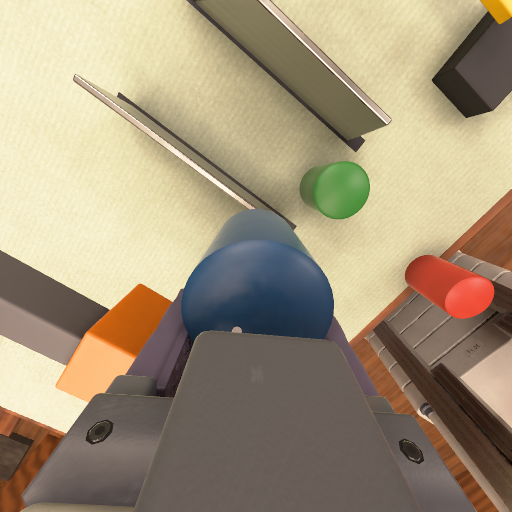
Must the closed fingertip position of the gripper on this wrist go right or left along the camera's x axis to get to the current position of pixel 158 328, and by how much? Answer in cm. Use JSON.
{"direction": "left", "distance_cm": 3.9}

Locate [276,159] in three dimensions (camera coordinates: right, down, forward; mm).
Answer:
(28, -131, 308)

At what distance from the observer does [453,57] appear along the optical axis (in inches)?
10.33

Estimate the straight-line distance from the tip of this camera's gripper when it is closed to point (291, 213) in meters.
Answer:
0.190

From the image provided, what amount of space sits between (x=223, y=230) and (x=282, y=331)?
2.36 inches

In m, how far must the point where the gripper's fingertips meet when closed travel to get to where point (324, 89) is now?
0.208

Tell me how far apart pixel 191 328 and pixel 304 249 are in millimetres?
54

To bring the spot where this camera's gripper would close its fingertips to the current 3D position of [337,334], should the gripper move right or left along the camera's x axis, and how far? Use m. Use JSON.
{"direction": "right", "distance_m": 0.039}

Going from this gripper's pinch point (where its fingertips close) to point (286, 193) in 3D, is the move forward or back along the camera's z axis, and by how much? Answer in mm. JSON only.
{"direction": "forward", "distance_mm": 155}

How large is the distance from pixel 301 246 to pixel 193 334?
55mm

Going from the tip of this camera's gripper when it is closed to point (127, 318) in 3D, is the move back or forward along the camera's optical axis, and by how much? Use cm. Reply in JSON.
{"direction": "back", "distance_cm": 2.7}

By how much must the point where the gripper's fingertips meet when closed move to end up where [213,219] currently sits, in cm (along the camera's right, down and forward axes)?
(-6.1, -7.1, 16.7)

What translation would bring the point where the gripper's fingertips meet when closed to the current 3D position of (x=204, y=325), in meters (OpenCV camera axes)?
(-0.018, 0.009, -0.080)

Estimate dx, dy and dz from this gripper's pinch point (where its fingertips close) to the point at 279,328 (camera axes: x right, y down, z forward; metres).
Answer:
(0.011, 0.011, -0.079)

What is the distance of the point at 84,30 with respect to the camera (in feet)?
0.858

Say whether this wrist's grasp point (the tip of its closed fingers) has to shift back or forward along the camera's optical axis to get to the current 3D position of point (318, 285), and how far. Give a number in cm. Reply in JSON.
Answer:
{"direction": "back", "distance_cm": 8.5}

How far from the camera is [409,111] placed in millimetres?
290

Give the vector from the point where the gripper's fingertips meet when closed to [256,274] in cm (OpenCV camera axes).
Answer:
(0.2, -1.1, -8.7)

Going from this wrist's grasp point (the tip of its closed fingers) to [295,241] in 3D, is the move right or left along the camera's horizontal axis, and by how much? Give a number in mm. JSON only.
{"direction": "right", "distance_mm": 18}

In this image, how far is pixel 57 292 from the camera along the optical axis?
0.139 metres
